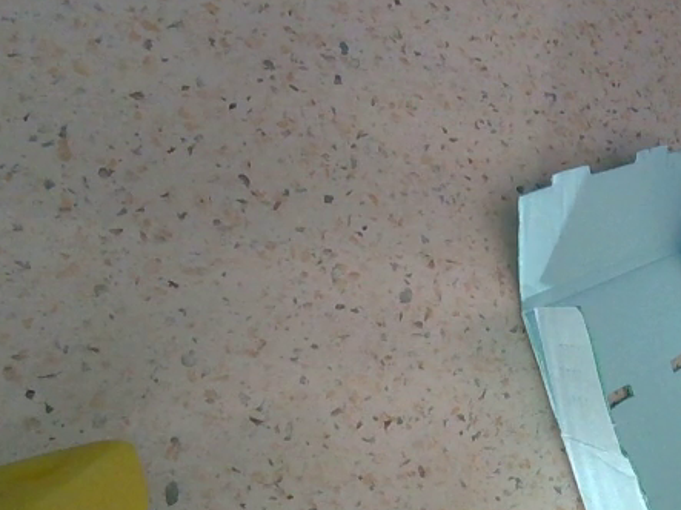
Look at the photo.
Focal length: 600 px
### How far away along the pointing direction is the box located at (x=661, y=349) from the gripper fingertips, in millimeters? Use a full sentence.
Counting only the direction the gripper points, the box located at (x=661, y=349) is ahead of the jaw tips by 132 millimetres.

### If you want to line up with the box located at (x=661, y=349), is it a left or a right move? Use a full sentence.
The lateral correction needed for the box located at (x=661, y=349) is to the right.

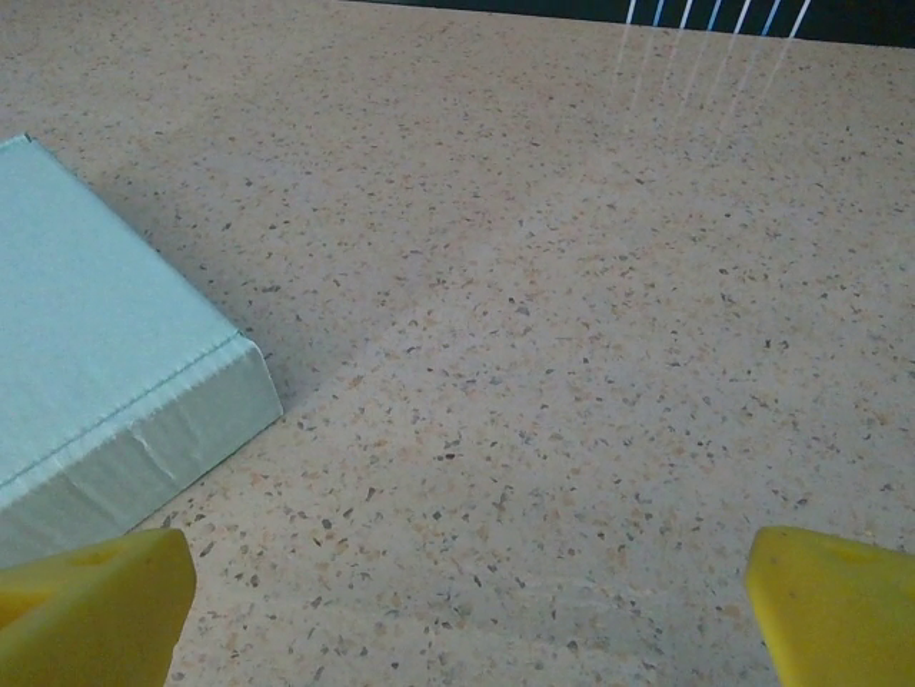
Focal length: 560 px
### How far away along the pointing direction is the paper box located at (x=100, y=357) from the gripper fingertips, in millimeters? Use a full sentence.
Counting only the direction the gripper points, the paper box located at (x=100, y=357) is ahead of the jaw tips by 67 millimetres.

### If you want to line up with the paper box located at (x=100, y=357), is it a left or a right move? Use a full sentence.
The lateral correction needed for the paper box located at (x=100, y=357) is to the left.

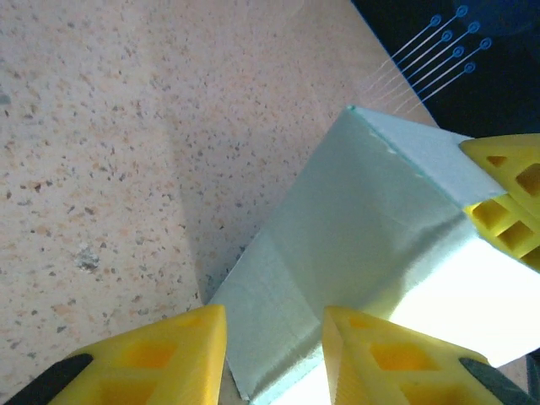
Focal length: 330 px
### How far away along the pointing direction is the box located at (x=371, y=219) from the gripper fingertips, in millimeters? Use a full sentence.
Counting only the direction the gripper points, the box located at (x=371, y=219) is ahead of the jaw tips by 6 millimetres.

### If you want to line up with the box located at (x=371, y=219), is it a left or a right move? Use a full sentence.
The lateral correction needed for the box located at (x=371, y=219) is to the right.

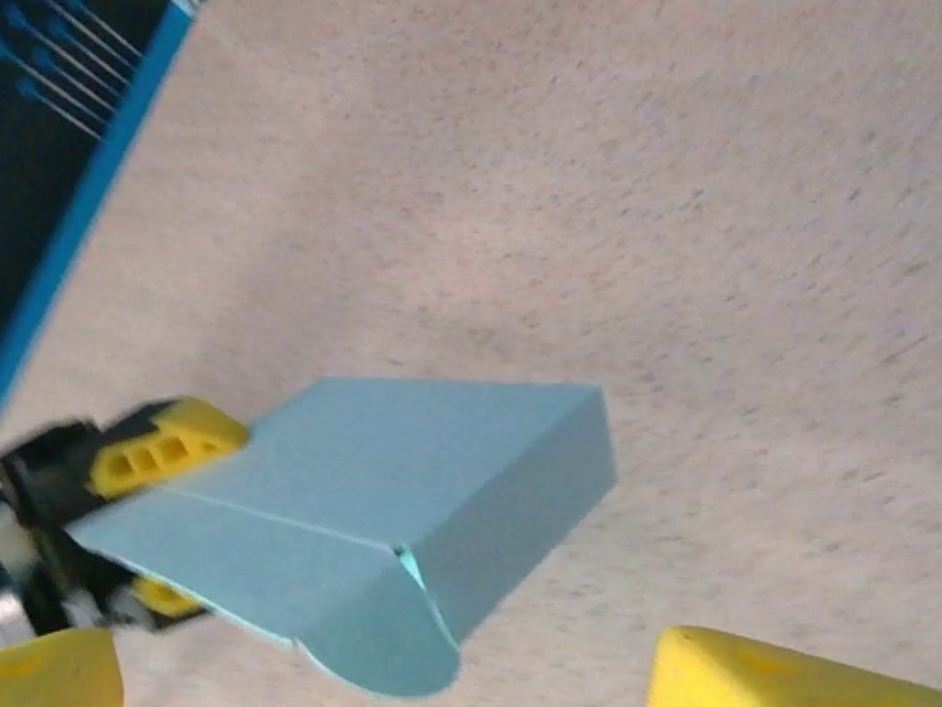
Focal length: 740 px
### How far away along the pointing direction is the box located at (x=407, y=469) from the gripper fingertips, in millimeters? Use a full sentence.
Counting only the direction the gripper points, the box located at (x=407, y=469) is ahead of the jaw tips by 138 millimetres.

